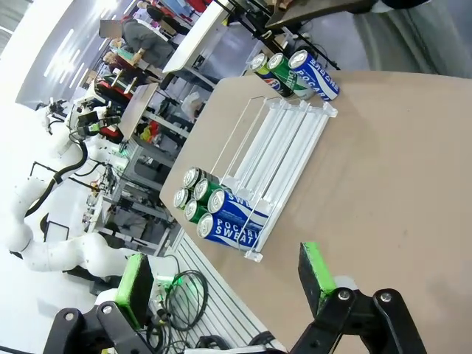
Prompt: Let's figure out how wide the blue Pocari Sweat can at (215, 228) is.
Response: 4.6 cm.

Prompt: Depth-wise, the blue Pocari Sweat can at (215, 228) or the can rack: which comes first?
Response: The blue Pocari Sweat can.

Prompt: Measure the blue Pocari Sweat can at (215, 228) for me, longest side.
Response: 13.6 cm.

